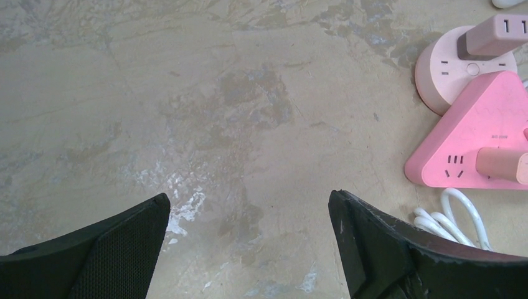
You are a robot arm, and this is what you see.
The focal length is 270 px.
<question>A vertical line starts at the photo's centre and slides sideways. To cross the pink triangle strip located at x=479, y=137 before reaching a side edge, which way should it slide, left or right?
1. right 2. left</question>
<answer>1. right</answer>
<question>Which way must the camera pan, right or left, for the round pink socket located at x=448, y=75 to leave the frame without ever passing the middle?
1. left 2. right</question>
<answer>1. left</answer>
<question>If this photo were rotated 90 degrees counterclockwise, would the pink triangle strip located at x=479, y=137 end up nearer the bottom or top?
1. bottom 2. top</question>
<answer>2. top</answer>
